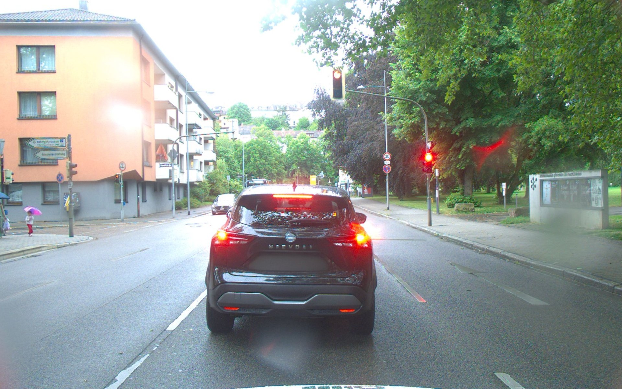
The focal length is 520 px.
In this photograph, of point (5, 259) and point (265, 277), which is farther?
point (5, 259)

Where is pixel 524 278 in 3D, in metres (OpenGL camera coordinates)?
(3.85, -1.54, -9.66)

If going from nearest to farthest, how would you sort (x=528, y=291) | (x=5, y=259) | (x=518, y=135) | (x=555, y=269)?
(x=528, y=291)
(x=555, y=269)
(x=5, y=259)
(x=518, y=135)

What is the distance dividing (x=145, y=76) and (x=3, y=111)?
370 inches

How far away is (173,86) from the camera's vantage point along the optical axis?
1824 inches

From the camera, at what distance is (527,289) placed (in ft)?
27.8

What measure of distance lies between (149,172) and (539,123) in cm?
2532

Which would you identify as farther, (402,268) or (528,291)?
(402,268)

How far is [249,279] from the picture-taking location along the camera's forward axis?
5.04 m

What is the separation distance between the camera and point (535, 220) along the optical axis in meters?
20.7

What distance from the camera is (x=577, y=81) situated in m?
14.8

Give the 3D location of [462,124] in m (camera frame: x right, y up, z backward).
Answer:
(9.07, 3.94, -32.51)

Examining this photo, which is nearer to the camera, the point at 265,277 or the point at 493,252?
the point at 265,277

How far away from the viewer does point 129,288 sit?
867cm

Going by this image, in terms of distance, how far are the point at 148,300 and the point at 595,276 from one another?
296 inches

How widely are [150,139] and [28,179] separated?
26.9 ft

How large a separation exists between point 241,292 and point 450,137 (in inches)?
1221

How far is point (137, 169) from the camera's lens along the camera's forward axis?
33712 mm

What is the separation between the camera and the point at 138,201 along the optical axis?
35134 mm

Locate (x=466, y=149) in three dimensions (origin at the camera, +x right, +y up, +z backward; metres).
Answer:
(9.45, 2.49, -32.74)

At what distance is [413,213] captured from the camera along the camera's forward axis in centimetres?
3283

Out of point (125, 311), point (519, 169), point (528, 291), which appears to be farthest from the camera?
point (519, 169)

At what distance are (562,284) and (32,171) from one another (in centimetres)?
3255
